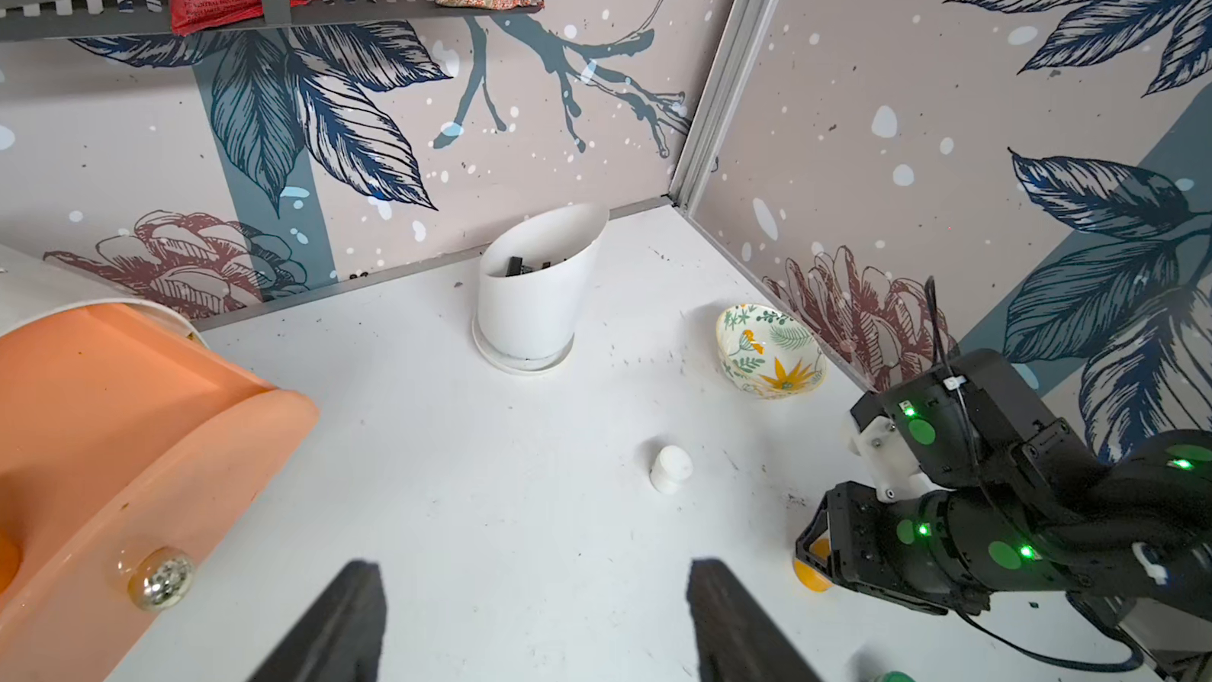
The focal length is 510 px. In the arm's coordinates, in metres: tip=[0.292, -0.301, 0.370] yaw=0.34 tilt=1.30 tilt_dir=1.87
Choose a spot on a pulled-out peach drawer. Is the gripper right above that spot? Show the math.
Pulled-out peach drawer: pixel (53, 396)
Spot straight below the gripper: below the image
Offset right in the image ≈ -0.249 m
Offset up in the image ≈ 0.139 m
Image right, in the arm's axes = (cos(yaw), sin(yaw)) = (cos(0.34), sin(0.34)) = (0.943, 0.333)
Image up, in the arm's axes = (-sin(yaw), cos(yaw)) = (-0.333, 0.943)
Move = offset right · image right + offset up · image up = -0.249 · (0.943, 0.333) + 0.139 · (-0.333, 0.943) = (-0.281, 0.048) m
New position = tip + move = (0.292, -0.301) + (-0.281, 0.048) = (0.011, -0.253) m
Distance to move = √((-0.281)² + 0.048²) = 0.285 m
Lined up (within 0.02 m)? 0.285 ≥ 0.02, so no
